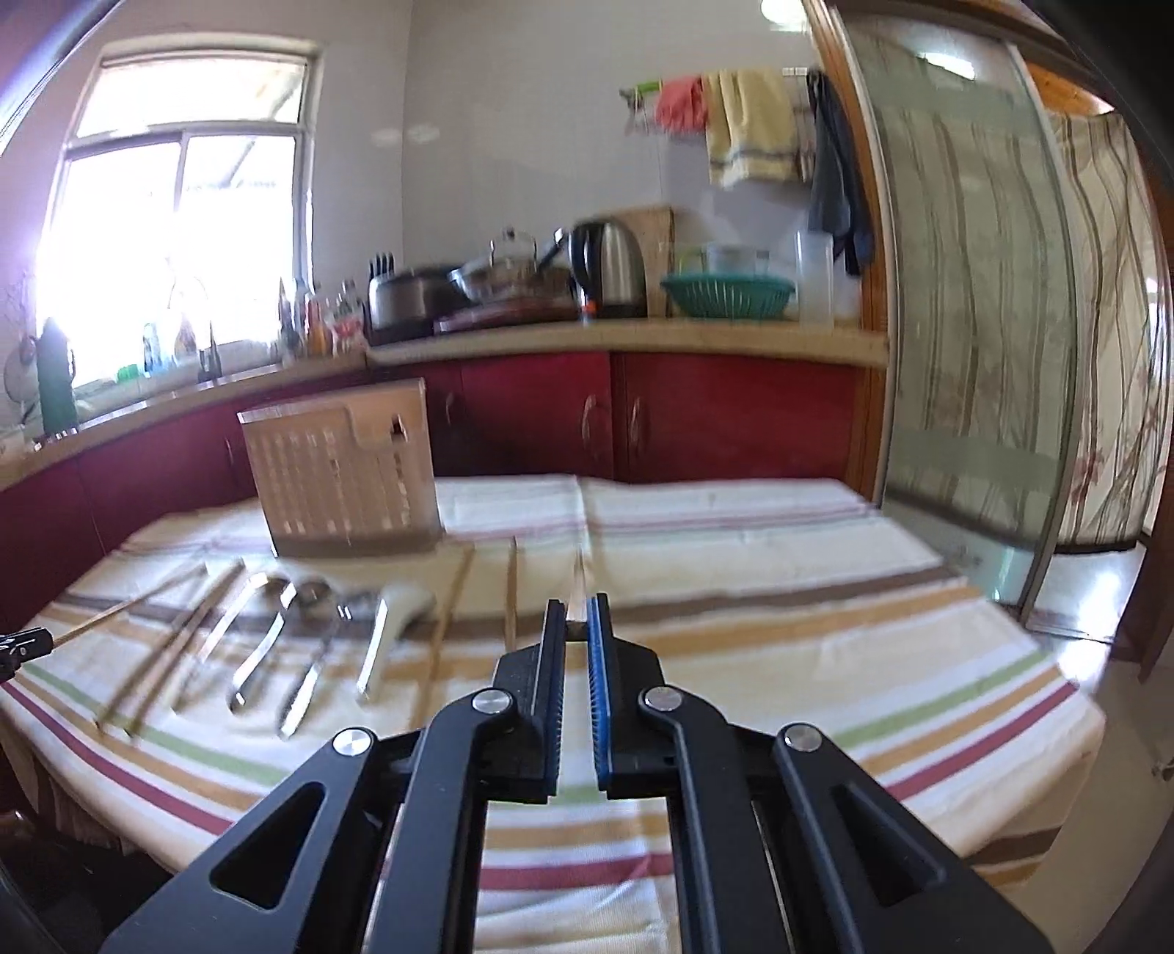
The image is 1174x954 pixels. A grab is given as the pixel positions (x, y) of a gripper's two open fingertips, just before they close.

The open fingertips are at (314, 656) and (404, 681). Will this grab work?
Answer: No

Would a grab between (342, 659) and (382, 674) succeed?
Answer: No

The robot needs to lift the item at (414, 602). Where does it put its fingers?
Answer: [[363, 630], [416, 639]]

